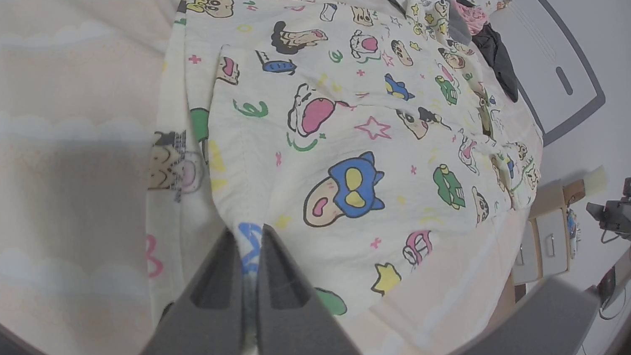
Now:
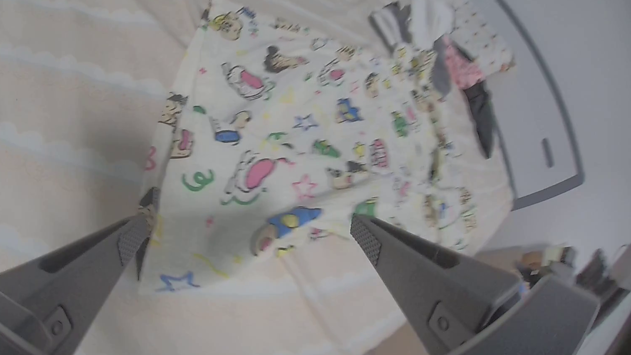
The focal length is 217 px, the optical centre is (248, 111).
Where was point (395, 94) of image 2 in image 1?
[428, 57]
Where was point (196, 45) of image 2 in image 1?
[178, 47]
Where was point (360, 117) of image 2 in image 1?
[409, 93]
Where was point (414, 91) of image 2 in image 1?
[441, 49]
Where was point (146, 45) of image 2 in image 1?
[105, 67]
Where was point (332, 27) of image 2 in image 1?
out of view
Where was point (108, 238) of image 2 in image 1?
on the gripper
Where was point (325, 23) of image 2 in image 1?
out of view
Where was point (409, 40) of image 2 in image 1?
out of view
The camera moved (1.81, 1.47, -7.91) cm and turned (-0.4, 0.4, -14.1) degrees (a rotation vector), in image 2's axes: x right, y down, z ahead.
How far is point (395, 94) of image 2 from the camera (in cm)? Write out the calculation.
Match in image 1: (428, 57)
Lens distortion: too large to triangulate
Depth by eye ≈ 35.0 cm
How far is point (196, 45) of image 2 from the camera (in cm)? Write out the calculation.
Match in image 1: (178, 47)
Lens distortion: small
Corrected for the turn = (178, 47) rotated by (0.4, -0.4, 14.1) degrees = (194, 30)
Shift in y = 30 − 45 = -15 px
Pixels from centre = 30 − 111 = -81 px
Depth = (focal length × move down − pixels from centre × move ahead) ÷ shift = (217 × 1.47 − (-81) × (-7.91)) ÷ (-15) = (318.99 − 640.71) ÷ (-15) = -321.72 ÷ (-15) = 21.4 cm
